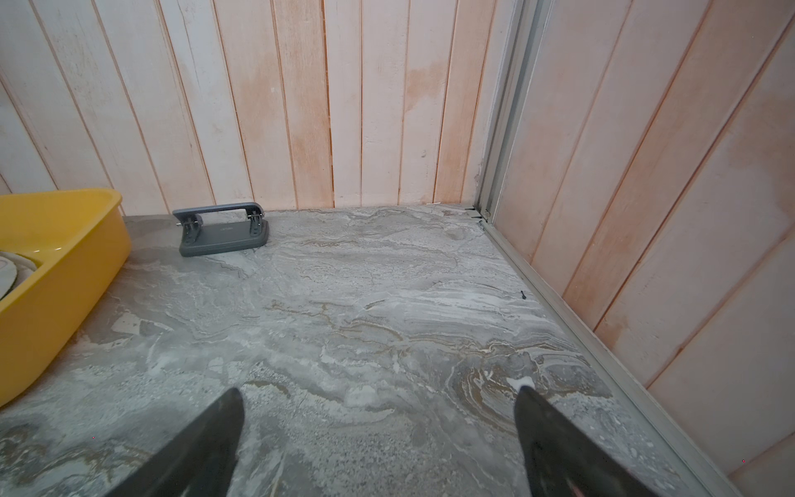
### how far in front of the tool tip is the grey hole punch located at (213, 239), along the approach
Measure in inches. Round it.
10

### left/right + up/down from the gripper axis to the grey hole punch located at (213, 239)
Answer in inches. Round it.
left 9, then down 3

